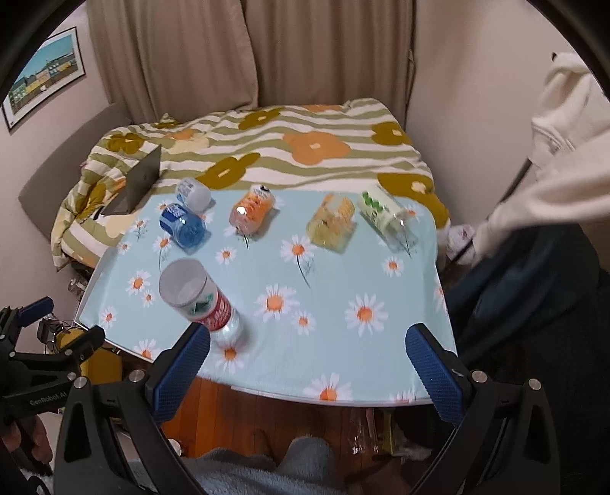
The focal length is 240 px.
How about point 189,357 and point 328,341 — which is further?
point 328,341

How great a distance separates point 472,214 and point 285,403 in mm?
1072

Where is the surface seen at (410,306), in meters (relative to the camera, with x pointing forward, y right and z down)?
(0.330, 0.161, 0.073)

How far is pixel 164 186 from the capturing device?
873 mm

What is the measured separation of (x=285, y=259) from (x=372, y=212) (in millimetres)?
171

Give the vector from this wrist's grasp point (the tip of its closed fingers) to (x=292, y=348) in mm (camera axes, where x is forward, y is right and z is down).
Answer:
(177, -20, 86)

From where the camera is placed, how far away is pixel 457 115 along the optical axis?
2.246 feet

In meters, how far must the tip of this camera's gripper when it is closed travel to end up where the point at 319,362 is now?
0.19

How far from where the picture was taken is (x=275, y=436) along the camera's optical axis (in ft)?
2.52

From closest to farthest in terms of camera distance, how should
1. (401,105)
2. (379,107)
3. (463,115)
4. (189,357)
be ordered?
1. (189,357)
2. (463,115)
3. (379,107)
4. (401,105)

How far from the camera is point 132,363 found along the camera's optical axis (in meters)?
0.89

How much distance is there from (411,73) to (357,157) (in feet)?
2.75

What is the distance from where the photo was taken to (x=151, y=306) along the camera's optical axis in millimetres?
347

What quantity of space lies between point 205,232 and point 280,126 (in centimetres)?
80.9

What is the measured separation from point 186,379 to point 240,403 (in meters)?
1.00

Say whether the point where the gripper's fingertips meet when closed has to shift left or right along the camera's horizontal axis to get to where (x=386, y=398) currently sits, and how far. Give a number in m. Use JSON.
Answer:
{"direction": "right", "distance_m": 0.105}

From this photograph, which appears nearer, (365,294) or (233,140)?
(365,294)

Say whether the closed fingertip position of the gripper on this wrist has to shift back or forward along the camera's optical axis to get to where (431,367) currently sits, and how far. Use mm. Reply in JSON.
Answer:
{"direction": "back", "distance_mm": 49}

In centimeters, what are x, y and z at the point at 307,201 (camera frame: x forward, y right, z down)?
(47.2, 0.4, -11.9)

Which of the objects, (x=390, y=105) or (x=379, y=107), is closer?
(x=379, y=107)

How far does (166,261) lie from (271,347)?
274mm

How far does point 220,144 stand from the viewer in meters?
1.03

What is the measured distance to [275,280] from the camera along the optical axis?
1.215 feet

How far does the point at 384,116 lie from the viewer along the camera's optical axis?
1.05m

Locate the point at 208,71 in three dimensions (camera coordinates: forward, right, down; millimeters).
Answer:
(1053, -635, -1226)

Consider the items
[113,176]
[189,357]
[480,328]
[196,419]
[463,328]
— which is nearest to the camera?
[189,357]

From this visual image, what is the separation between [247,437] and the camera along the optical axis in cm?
76.2
